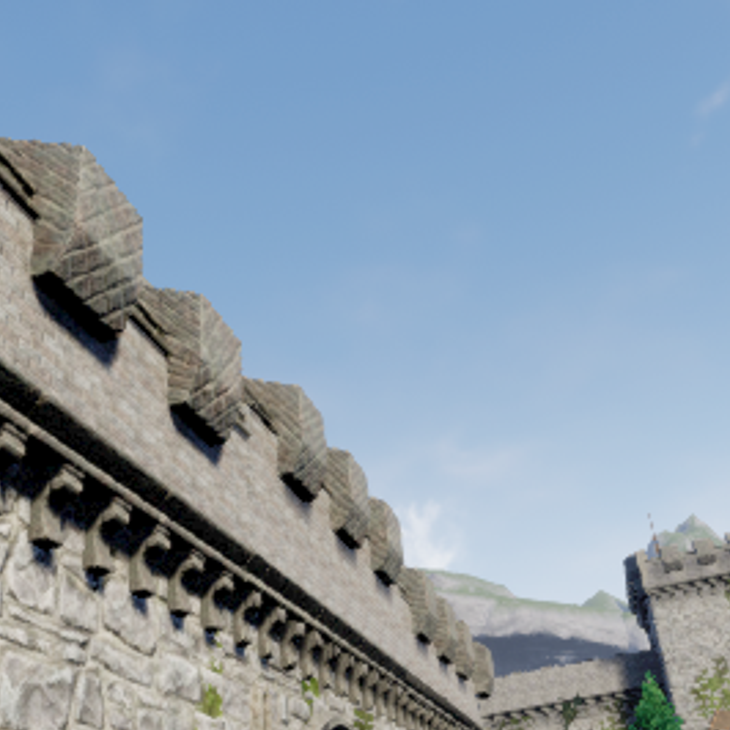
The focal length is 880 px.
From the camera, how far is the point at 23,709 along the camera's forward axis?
8938mm

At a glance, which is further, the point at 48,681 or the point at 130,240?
the point at 130,240

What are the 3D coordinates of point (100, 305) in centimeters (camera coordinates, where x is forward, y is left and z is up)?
(1080, 297, 62)

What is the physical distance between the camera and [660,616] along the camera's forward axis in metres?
60.6

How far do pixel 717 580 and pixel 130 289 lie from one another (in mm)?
59143

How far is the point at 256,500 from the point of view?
14877mm

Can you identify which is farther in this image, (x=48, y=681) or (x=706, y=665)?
(x=706, y=665)

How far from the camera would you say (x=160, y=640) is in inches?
465

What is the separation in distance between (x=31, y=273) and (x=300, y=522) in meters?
8.09

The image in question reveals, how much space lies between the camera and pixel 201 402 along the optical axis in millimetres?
12895

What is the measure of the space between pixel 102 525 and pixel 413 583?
15.3 metres

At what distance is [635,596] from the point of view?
66197mm

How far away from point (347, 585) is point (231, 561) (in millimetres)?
5645

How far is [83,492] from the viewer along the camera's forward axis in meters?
10.8

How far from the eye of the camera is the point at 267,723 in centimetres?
1405

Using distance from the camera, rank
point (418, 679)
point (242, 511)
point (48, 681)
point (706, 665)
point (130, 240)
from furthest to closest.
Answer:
1. point (706, 665)
2. point (418, 679)
3. point (242, 511)
4. point (130, 240)
5. point (48, 681)

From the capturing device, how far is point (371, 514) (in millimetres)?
21853

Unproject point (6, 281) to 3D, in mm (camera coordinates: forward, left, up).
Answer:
(9718, 3568, 792)

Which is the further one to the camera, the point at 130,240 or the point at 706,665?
the point at 706,665

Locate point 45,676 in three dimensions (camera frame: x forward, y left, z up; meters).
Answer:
(9.39, 3.24, -3.27)

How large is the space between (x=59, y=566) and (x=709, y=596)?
59.6 m

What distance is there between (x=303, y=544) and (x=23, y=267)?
828 cm

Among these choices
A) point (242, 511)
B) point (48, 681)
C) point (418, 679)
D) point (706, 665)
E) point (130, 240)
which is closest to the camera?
point (48, 681)
